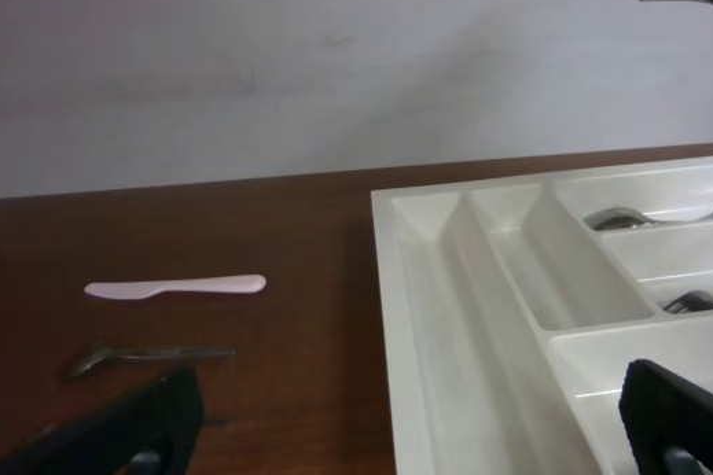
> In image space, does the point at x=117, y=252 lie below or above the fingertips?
The point at x=117, y=252 appears above the fingertips in the picture.
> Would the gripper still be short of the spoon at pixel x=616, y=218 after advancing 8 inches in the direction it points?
yes
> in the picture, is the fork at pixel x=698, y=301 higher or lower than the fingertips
The fork at pixel x=698, y=301 is higher in the picture.
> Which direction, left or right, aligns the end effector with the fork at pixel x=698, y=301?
The fork at pixel x=698, y=301? right.
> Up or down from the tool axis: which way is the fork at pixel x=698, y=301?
To aim directly at the fork at pixel x=698, y=301, the end effector must shift, in its own frame, down.
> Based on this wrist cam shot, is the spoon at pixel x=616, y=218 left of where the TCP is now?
no
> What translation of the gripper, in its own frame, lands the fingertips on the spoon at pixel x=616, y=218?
Go 8.0 inches to the right, 4.6 inches down and 13.3 inches forward.
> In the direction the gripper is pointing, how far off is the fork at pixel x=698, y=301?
Looks like 8.4 inches.
